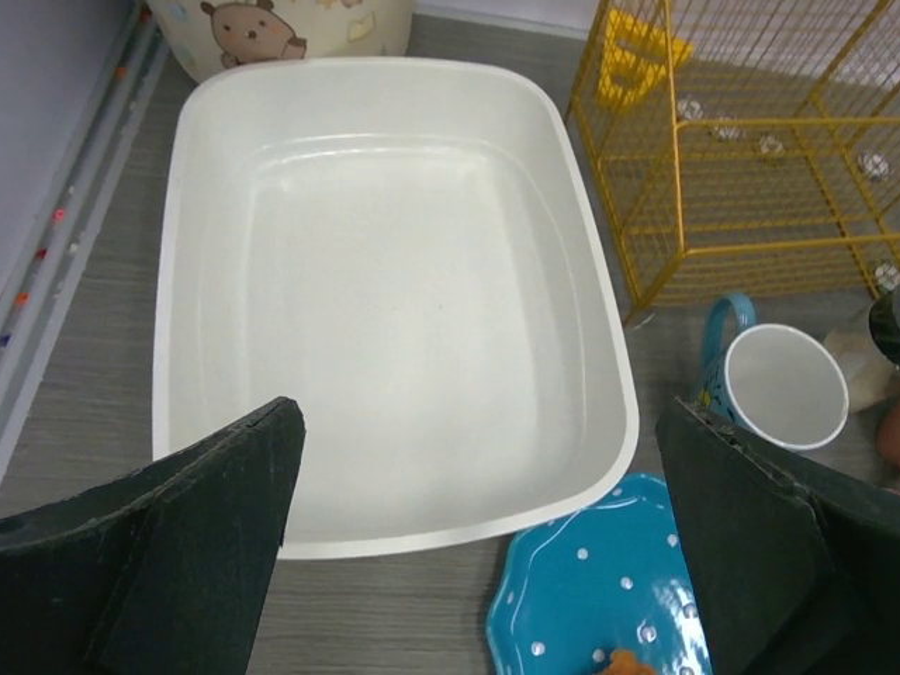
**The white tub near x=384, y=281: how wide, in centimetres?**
It's about 28 centimetres across.

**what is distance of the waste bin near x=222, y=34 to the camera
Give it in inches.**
17 inches, roughly.

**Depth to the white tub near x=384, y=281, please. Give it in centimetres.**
47 centimetres.

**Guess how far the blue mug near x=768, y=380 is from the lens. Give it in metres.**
The camera is 0.42 metres from the blue mug near x=768, y=380.

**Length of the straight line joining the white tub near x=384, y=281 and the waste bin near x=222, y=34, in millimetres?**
They're about 209 millimetres apart.

